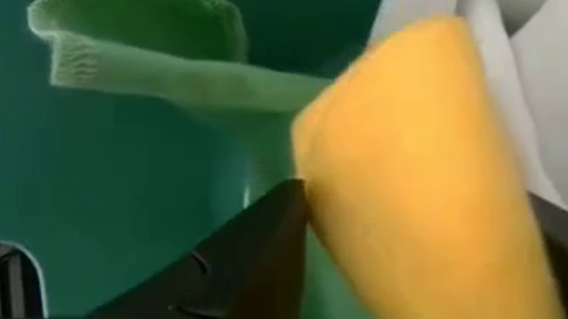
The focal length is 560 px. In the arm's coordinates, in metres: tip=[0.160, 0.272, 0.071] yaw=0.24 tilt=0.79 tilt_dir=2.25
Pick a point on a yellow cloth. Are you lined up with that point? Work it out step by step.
Yellow cloth: pixel (443, 227)
Where the gripper would land if lowered straight down: (403, 208)
Error right in the picture ≈ 0.015 m
Error up in the picture ≈ -0.009 m
Picture right, in the arm's axes = (cos(yaw), sin(yaw)) = (cos(0.24), sin(0.24)) = (0.971, 0.238)
Picture up, in the arm's axes = (-sin(yaw), cos(yaw)) = (-0.238, 0.971)
Move = error right × picture right + error up × picture up = 0.015 × (0.971, 0.238) + (-0.009) × (-0.238, 0.971) = (0.017, -0.005) m
Target = tip + move = (0.160, 0.272) + (0.017, -0.005) = (0.177, 0.267) m
Length of the move = √(0.017² + (-0.005)²) = 0.018 m
Lined up (within 0.02 m)? 0.018 < 0.02, so yes
